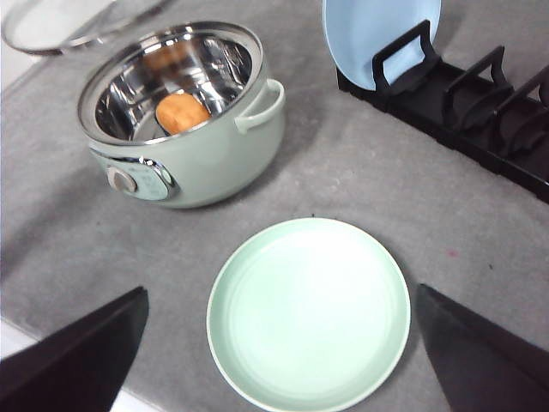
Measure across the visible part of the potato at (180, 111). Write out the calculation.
True size ≈ 6.0 cm
Edges: (159, 122), (199, 102)
Apparent size = √((199 − 159)² + (122 − 102)²) = 45 px
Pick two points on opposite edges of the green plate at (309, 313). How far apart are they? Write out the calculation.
True size ≈ 19.9 cm
Edges: (207, 314), (410, 314)
Apparent size = 410 − 207 = 203 px
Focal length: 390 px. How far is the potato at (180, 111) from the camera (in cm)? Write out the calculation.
Distance from the camera = focal length × true size ÷ apparent size = 390 × 6.0 ÷ 45 = 52.0 cm
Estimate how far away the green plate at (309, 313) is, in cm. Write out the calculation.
Distance from the camera = focal length × true size ÷ apparent size = 390 × 19.9 ÷ 203 = 38.2 cm
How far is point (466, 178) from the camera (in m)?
0.459
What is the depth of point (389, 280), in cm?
39.2
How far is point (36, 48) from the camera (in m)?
0.875
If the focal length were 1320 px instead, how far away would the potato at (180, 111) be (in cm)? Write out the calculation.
Distance from the camera = focal length × true size ÷ apparent size = 1320 × 6.0 ÷ 45 = 176.0 cm
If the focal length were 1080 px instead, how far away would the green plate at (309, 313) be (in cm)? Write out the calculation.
Distance from the camera = focal length × true size ÷ apparent size = 1080 × 19.9 ÷ 203 = 105.9 cm
